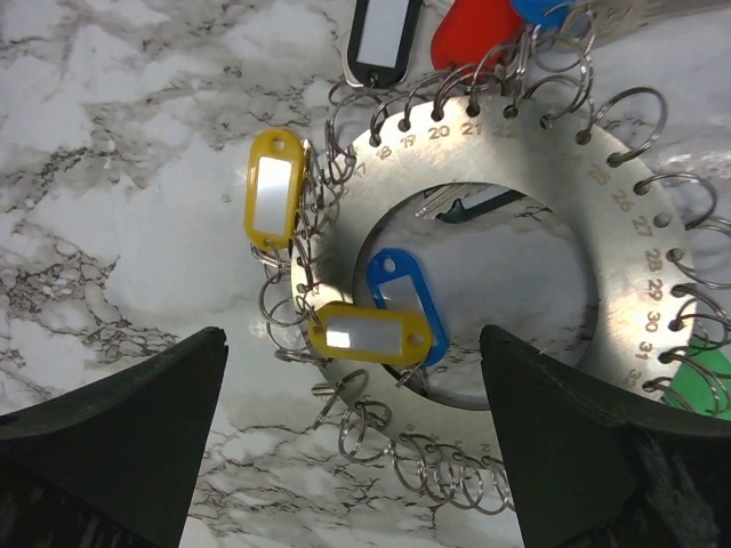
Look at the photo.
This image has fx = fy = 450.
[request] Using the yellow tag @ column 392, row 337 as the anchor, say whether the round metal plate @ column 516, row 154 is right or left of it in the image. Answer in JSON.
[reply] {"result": "right"}
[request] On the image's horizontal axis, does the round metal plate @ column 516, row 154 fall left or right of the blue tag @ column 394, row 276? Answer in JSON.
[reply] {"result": "right"}
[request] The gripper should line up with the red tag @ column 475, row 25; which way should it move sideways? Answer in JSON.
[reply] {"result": "right"}
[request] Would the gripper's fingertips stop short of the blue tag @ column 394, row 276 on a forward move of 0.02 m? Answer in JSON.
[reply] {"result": true}
